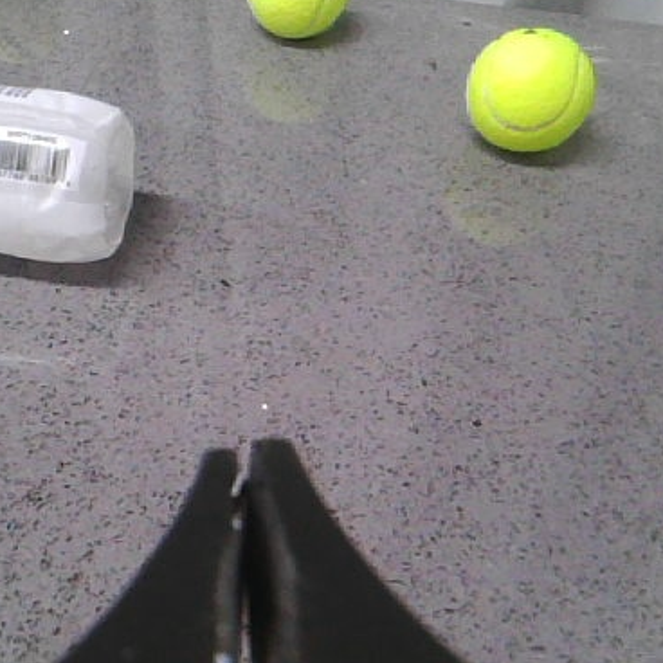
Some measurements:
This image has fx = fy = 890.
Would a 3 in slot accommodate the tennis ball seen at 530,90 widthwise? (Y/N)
Y.
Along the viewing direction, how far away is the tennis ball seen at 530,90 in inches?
18.4
